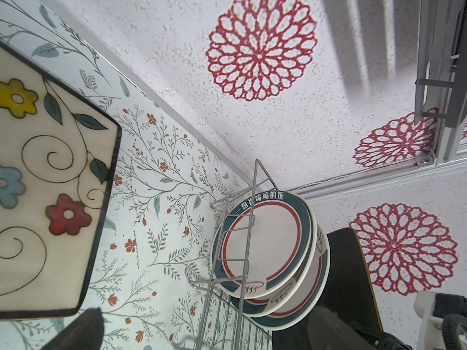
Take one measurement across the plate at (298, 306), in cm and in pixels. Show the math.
Actual size ≈ 13.9 cm
Opposite edges: (267, 329), (329, 257)
Size in pixels = √((329 - 267)² + (329 - 257)²) = 95 px
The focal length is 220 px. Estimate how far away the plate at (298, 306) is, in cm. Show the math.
Distance from the camera = focal length · actual size / size in pixels = 220 · 13.9 / 95 = 32.2 cm
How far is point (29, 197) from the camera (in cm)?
20.0
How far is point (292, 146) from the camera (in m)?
0.548
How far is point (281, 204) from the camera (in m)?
0.361
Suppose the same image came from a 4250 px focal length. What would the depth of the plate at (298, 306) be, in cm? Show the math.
Distance from the camera = focal length · actual size / size in pixels = 4250 · 13.9 / 95 = 621.8 cm
